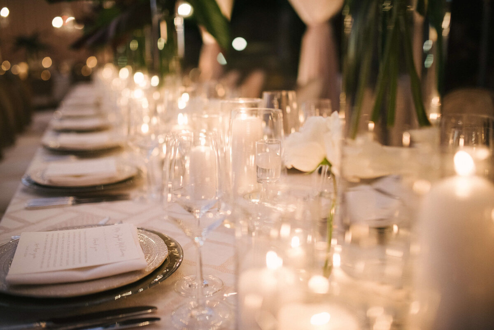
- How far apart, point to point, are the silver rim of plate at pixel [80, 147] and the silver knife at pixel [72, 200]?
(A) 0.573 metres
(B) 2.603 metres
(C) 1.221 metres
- (A) 0.573 metres
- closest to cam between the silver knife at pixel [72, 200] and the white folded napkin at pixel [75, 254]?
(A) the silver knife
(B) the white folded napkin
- (B) the white folded napkin
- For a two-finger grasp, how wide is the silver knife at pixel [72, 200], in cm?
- 1.9 centimetres.
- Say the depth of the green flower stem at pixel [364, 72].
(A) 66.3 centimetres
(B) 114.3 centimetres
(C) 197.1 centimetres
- (B) 114.3 centimetres
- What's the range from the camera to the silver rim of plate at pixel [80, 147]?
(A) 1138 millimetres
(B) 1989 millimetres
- (B) 1989 millimetres
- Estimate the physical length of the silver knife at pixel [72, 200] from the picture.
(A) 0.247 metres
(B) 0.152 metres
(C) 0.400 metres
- (A) 0.247 metres
